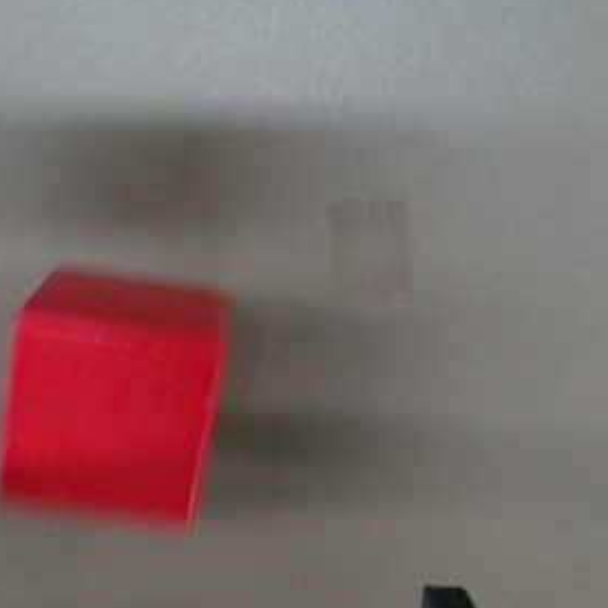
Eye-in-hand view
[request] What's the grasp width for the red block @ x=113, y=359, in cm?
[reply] 4.8 centimeters.
